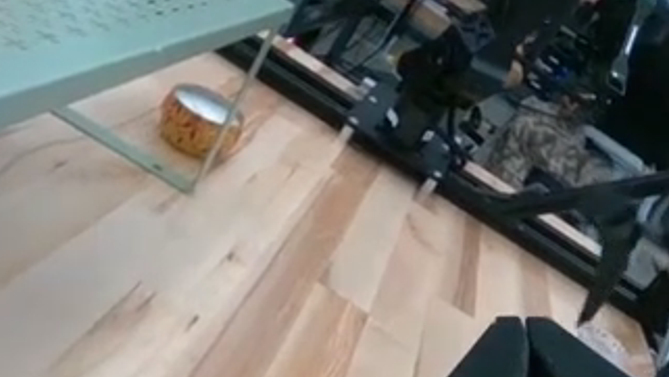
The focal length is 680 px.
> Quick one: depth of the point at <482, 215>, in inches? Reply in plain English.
The distance from the camera to the point at <482, 215> is 31in.
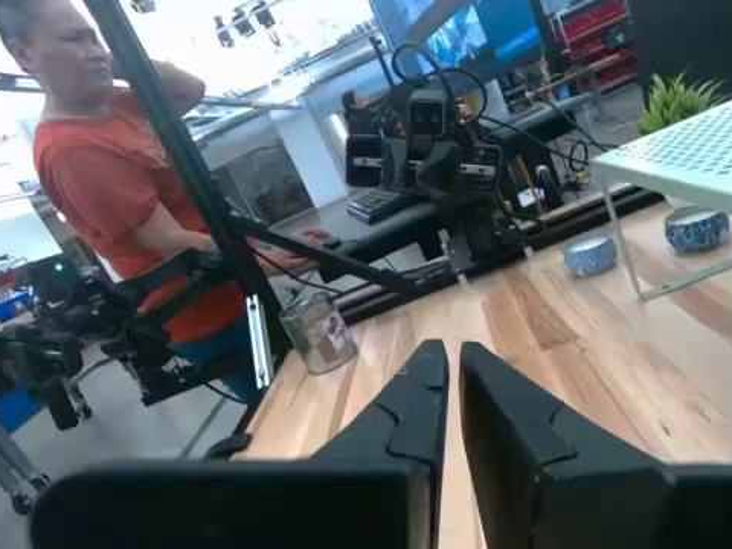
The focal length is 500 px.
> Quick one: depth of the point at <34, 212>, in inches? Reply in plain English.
The distance from the camera to the point at <34, 212> is 157in.
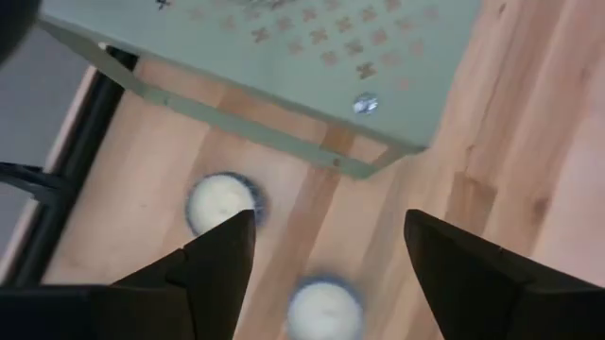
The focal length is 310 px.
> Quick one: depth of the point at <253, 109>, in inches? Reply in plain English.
The distance from the camera to the point at <253, 109> is 12in.
